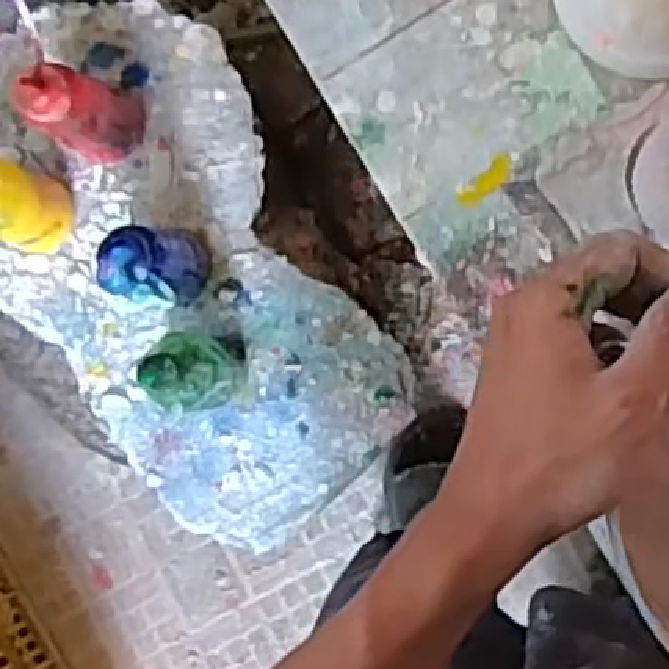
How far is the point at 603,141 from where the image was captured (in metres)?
0.61

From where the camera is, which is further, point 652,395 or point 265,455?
point 265,455

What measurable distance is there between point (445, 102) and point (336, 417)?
453mm

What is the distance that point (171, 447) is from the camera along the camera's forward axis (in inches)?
40.99

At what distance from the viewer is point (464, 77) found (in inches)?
25.03

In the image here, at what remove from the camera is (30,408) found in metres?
1.45

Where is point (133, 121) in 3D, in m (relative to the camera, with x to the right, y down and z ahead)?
(-0.191, -0.204, 1.037)

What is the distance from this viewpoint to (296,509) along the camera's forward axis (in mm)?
1023

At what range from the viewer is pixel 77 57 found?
41.70 inches

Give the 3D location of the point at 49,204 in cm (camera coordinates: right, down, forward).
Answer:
(-26.9, -12.3, 103.2)

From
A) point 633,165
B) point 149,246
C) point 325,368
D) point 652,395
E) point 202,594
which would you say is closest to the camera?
point 652,395

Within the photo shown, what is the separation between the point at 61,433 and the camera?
1449mm

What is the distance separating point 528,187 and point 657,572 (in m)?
0.25

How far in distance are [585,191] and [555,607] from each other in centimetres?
23.8

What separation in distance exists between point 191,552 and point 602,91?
976 millimetres

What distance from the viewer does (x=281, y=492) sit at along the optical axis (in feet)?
3.37

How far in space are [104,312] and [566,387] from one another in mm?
756

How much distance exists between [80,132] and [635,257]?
0.65 metres

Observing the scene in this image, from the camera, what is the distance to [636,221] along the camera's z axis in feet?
1.99

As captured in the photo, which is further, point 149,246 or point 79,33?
point 79,33

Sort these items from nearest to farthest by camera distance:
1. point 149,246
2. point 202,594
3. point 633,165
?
point 633,165
point 149,246
point 202,594

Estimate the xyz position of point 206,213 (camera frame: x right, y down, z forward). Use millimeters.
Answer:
(-123, -117, 1041)

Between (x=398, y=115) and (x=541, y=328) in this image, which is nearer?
(x=541, y=328)
